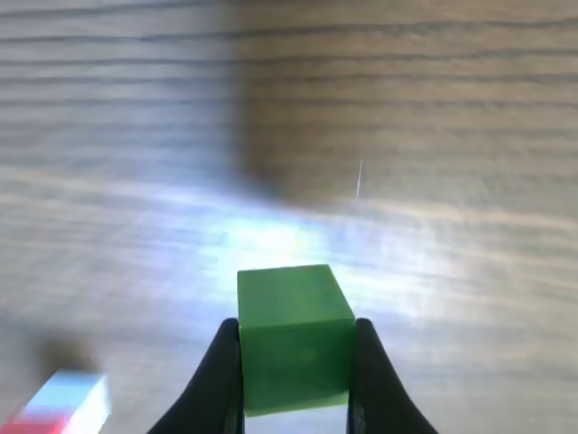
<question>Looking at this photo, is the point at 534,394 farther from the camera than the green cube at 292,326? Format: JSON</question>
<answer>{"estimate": true}</answer>
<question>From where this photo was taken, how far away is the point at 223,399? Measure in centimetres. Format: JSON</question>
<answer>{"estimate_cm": 6.5}</answer>
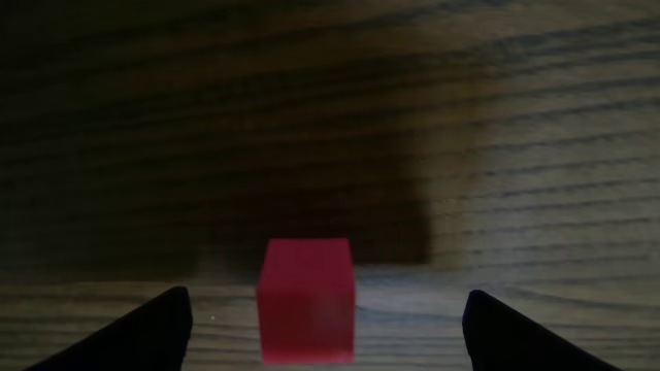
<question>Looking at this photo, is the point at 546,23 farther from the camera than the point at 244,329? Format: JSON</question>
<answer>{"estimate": false}</answer>
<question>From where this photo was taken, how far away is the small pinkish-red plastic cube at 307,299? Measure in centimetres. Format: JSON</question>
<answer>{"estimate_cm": 7.9}</answer>
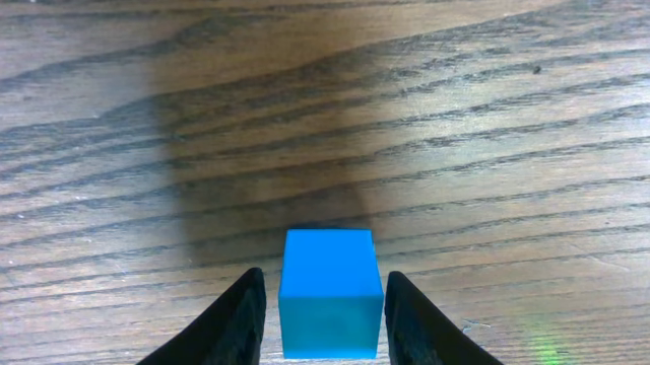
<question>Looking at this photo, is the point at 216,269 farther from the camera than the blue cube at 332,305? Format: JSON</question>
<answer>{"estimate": true}</answer>
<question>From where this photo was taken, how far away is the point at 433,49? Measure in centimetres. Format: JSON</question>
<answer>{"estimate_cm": 7.7}</answer>
